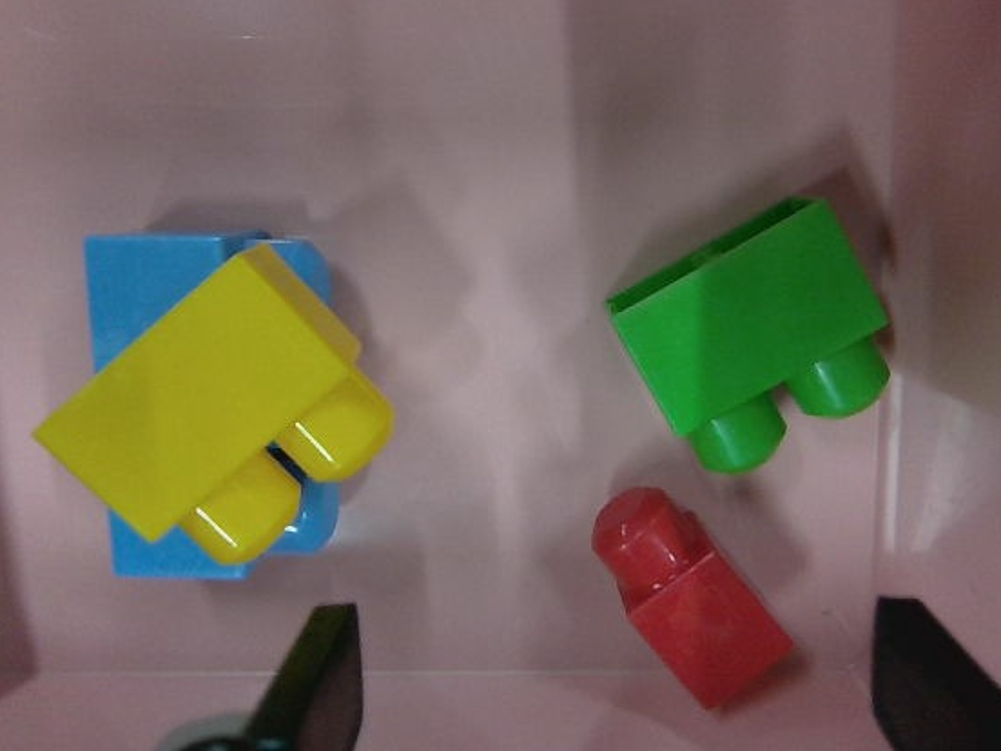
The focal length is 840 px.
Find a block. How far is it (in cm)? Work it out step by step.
Pixel: (773, 305)
Edges: (654, 397), (867, 280)
Span in pixels = √((867 - 654)² + (397 - 280)²) = 243 px
Physical span ≈ 6.2 cm
Distance = focal length × physical span / span in pixels = 840 × 6.2 / 243 = 21.4 cm
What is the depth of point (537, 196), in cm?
24.6
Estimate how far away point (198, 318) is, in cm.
19.0
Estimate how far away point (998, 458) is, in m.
0.196
